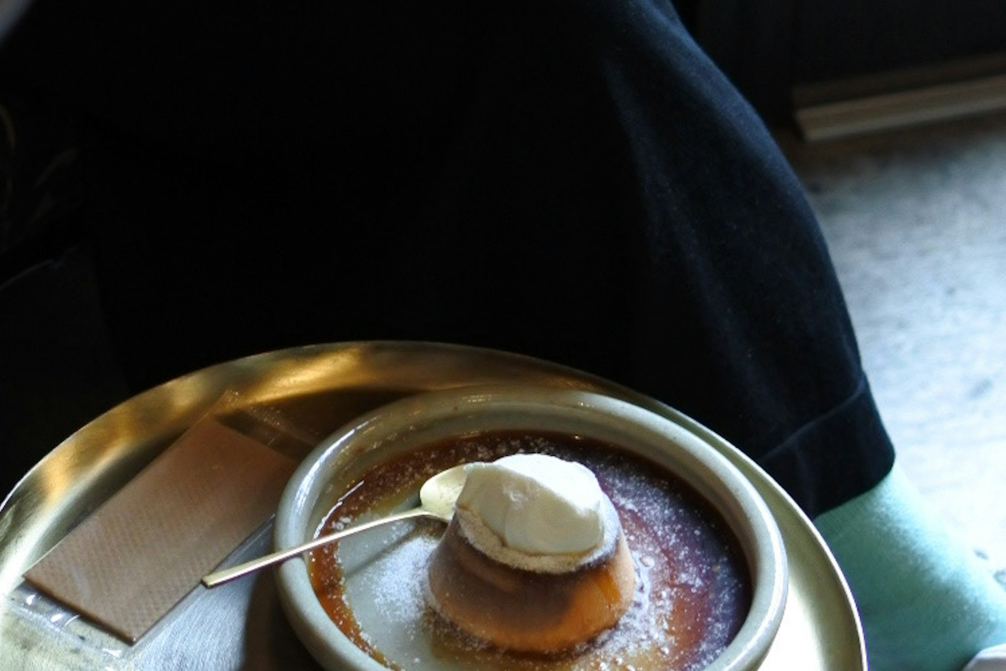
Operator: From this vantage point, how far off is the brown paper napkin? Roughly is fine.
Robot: 1.3 m
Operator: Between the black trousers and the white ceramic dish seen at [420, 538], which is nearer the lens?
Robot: The white ceramic dish
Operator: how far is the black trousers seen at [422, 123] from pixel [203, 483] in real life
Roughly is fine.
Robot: 0.3 m
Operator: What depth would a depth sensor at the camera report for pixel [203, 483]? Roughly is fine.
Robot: 1.3 m
